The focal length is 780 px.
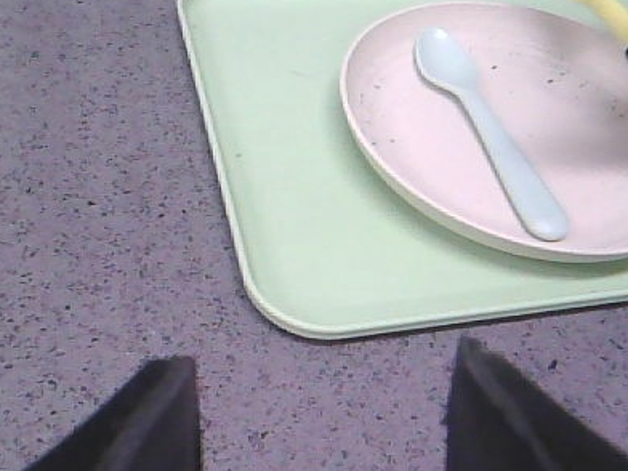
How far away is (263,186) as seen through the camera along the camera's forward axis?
378mm

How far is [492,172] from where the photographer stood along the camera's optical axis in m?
0.403

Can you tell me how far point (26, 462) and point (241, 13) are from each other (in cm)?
29.6

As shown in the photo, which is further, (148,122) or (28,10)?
(28,10)

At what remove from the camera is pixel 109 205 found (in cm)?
35.8

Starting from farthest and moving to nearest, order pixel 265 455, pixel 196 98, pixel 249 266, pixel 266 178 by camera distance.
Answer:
1. pixel 196 98
2. pixel 266 178
3. pixel 249 266
4. pixel 265 455

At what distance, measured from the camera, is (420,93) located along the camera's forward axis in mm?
440

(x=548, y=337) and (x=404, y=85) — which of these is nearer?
(x=548, y=337)

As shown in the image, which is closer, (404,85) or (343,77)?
(343,77)

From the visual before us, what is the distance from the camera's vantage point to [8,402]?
0.942 ft

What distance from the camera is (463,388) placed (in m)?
0.112

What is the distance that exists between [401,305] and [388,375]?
35 millimetres

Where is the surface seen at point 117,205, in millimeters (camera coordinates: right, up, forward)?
(-89, 14, 359)

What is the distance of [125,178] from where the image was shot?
14.61 inches

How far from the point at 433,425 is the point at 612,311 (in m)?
0.112

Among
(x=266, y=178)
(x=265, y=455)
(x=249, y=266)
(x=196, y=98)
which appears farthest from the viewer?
(x=196, y=98)

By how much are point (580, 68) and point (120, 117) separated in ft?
0.881

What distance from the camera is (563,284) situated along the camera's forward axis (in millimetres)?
361

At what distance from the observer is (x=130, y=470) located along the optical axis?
86mm

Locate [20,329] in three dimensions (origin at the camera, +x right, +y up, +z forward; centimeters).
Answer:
(-11.4, -3.6, 30.8)

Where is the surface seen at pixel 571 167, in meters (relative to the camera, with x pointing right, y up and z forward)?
(0.136, 0.036, 0.415)

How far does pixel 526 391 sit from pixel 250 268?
0.245 meters

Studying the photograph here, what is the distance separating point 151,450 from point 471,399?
4.4 cm
